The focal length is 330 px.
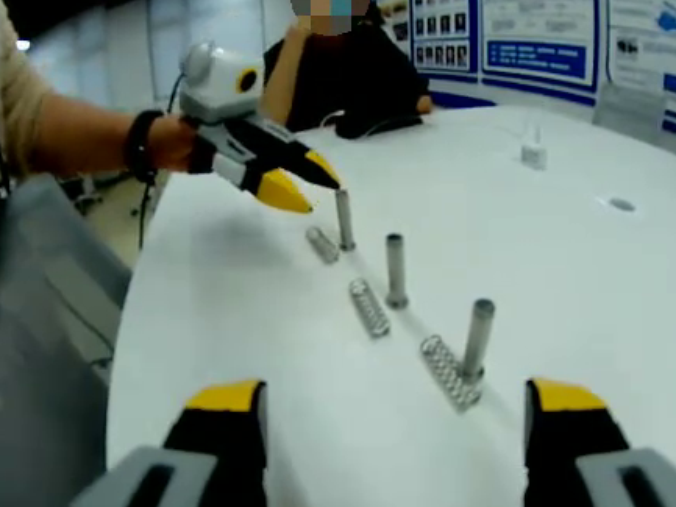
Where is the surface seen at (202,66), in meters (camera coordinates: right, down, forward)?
(-0.127, -0.158, 0.238)

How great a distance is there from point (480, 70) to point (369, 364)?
2968mm

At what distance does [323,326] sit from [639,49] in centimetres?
220.8

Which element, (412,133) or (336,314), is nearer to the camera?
(336,314)

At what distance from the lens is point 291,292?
27.0 centimetres

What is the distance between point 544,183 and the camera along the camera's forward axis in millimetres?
393

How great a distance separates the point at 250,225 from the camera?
38.6 centimetres

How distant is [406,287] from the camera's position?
0.256 meters

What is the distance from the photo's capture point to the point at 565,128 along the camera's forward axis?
0.689 meters

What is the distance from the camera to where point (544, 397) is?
75 mm

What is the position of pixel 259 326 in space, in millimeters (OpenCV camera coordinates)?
(-60, 55, 240)

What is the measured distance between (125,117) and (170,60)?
14.243ft

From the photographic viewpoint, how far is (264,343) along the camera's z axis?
225 mm

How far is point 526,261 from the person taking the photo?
10.14 inches

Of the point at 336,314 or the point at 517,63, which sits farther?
the point at 517,63

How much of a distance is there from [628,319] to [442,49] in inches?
131.54

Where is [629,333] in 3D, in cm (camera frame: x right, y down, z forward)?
(20.7, 6.5, 16.4)

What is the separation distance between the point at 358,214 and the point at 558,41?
7.558ft

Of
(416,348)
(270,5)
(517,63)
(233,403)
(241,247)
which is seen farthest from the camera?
(270,5)

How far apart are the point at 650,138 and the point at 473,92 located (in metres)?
1.765

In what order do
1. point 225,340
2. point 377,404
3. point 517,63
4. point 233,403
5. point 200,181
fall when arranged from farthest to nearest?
point 517,63 > point 200,181 > point 225,340 > point 377,404 > point 233,403

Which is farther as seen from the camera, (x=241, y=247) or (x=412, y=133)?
(x=412, y=133)

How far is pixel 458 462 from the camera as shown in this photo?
0.438ft
